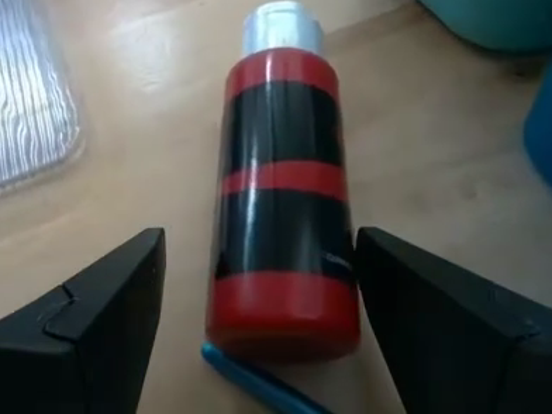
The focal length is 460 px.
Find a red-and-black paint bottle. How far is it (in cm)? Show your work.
Pixel: (282, 196)
Edges: (220, 185), (347, 185)
Apparent size = 347 - 220 = 127 px
Real size ~ 2.9 cm
Depth = focal length * real size / apparent size = 460 * 2.9 / 127 = 10.5 cm
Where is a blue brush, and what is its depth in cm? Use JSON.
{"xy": [252, 383], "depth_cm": 10.7}
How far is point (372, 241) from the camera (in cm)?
9.8
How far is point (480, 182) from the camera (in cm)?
13.2
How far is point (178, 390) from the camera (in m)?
0.110
